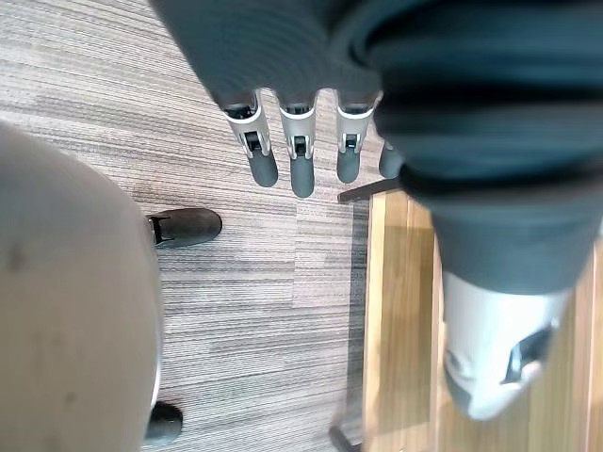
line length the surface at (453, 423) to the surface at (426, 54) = 471 mm
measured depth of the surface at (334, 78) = 65 mm
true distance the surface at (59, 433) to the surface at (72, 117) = 490 mm
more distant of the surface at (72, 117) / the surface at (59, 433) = the surface at (72, 117)
